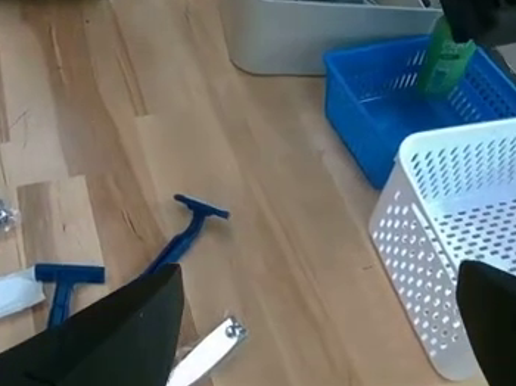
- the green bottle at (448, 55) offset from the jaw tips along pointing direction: 0.320 m
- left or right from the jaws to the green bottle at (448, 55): Right
